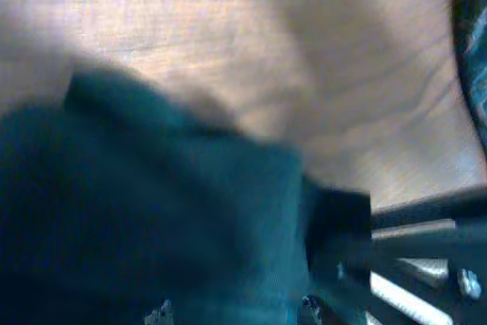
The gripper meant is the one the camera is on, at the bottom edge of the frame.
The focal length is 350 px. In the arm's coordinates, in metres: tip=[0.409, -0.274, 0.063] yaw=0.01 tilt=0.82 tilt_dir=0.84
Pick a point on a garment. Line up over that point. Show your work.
Garment: at (129, 234)
Spot straight below the gripper: (146, 284)
Offset right in the picture ≈ -0.008 m
Offset up in the picture ≈ 0.022 m
Picture right, in the arm's axes = (cos(yaw), sin(yaw)) = (cos(0.01), sin(0.01)) = (1.000, 0.010)
Picture up, in the arm's axes = (-sin(yaw), cos(yaw)) = (-0.010, 1.000)
Move = offset right · picture right + offset up · picture up = -0.008 · (1.000, 0.010) + 0.022 · (-0.010, 1.000) = (-0.008, 0.022) m
New position = tip + move = (0.409, -0.274) + (-0.008, 0.022) = (0.401, -0.252) m
Distance to move = √((-0.008)² + 0.022²) = 0.023 m
Already lined up (within 0.02 m)? 0.023 ≥ 0.02, so no
